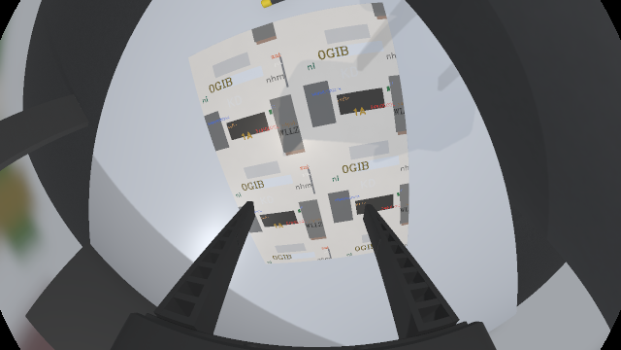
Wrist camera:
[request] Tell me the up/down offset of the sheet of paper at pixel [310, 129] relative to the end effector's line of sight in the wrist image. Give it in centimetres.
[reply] up: 4.3
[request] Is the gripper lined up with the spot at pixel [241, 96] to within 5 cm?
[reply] no
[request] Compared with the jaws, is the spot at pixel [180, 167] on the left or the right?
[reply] left
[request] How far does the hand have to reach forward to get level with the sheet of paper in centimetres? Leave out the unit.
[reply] 8.1
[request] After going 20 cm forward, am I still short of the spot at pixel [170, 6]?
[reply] no
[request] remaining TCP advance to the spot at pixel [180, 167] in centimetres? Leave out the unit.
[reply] 9.4
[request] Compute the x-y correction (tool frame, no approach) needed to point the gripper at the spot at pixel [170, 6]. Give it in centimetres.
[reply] left: 16.5, up: 20.6
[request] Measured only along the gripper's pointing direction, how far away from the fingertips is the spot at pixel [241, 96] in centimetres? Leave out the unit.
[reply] 8.4
